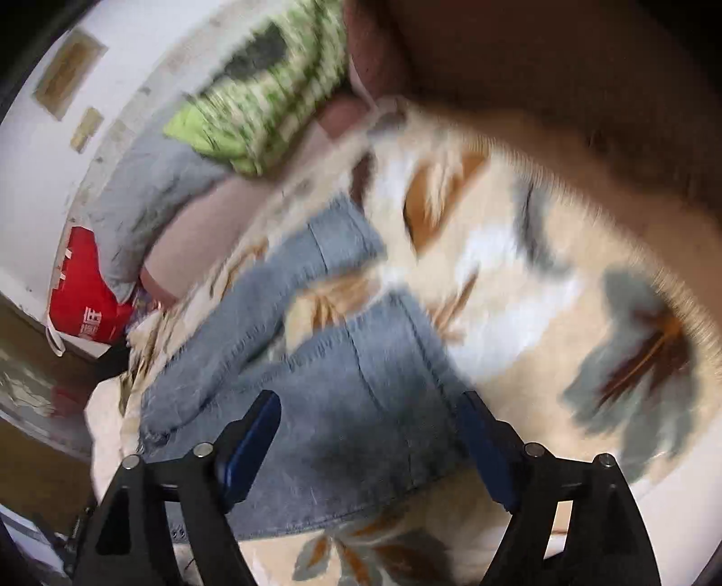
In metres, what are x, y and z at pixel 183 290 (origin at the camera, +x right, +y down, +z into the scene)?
(-0.537, -0.080, 0.693)

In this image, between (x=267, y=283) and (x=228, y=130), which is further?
(x=228, y=130)

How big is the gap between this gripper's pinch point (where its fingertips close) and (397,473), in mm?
87

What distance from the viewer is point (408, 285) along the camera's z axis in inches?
9.88

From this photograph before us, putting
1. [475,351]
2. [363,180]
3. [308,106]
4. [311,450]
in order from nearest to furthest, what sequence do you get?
[475,351], [311,450], [363,180], [308,106]

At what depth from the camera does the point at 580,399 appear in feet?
0.427

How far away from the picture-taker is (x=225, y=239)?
63.8 centimetres

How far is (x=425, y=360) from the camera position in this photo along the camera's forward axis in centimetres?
19.5

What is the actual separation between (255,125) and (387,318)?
1.588ft

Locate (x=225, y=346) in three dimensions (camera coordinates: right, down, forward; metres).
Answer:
(-0.179, 0.037, 0.322)

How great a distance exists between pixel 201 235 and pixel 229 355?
1.541 ft

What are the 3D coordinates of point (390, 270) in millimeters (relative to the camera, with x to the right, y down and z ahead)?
(24, -47, 275)

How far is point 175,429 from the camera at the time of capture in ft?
1.115

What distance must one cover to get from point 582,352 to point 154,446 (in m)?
0.583

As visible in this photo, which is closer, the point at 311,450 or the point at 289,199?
the point at 311,450

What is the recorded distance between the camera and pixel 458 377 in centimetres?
17.9

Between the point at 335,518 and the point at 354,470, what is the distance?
48 mm

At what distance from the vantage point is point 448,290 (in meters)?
0.223

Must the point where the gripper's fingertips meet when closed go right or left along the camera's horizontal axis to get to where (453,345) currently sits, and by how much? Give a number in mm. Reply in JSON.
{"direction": "right", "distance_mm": 64}

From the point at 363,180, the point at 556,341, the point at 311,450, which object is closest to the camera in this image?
the point at 556,341

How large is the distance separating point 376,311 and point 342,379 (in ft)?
0.215

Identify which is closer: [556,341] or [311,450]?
[556,341]

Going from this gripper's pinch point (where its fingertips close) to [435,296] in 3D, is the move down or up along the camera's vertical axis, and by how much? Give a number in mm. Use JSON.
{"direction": "up", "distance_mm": 54}

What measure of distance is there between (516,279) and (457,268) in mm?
54

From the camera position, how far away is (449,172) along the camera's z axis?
27.4cm

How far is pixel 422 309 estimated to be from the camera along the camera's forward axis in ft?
0.733

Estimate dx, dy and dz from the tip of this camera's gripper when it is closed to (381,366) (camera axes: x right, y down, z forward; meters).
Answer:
(0.010, 0.001, 0.082)
